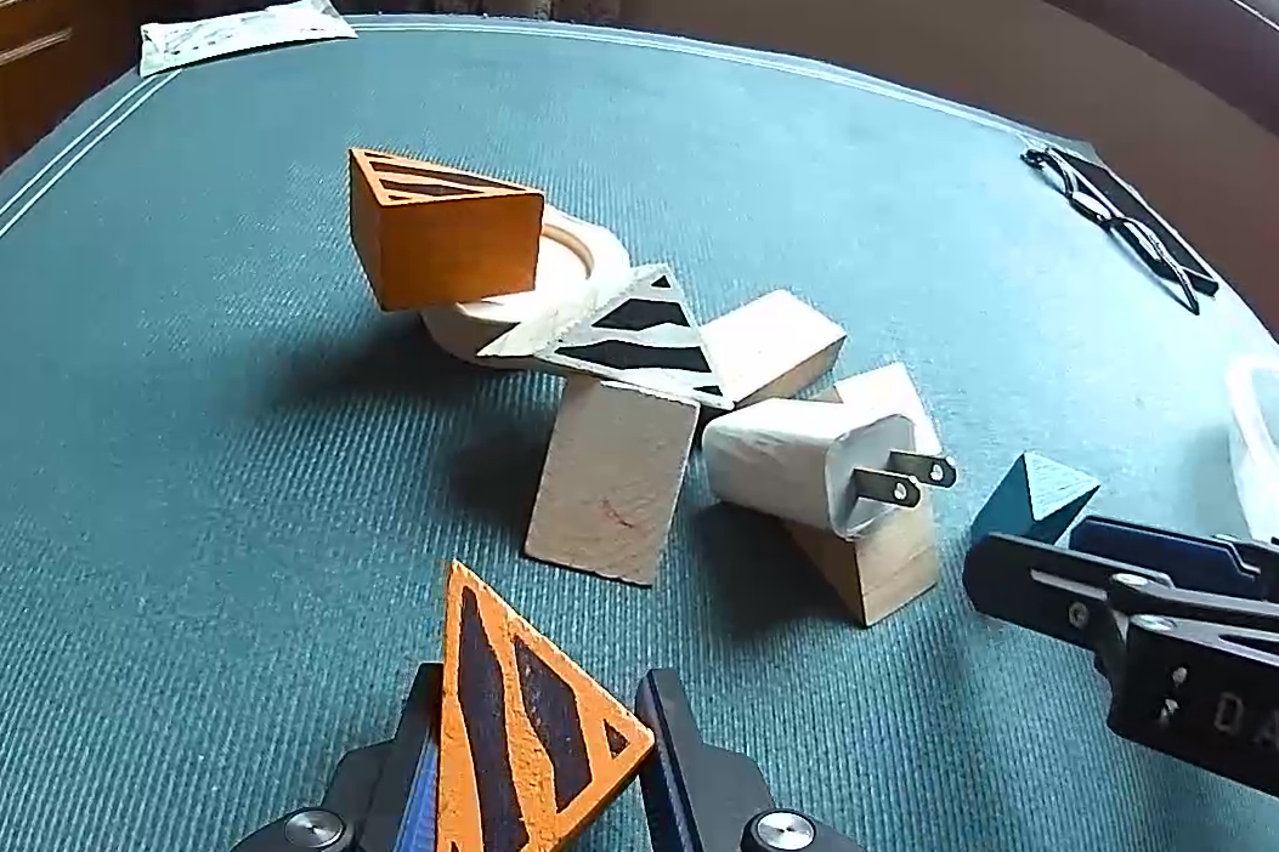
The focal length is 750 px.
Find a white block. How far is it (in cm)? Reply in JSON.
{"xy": [618, 450], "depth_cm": 15.9}
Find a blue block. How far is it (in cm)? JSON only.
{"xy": [1037, 499], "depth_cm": 15.0}
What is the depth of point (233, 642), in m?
0.14
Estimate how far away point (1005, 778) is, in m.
0.13
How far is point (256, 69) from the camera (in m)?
0.37
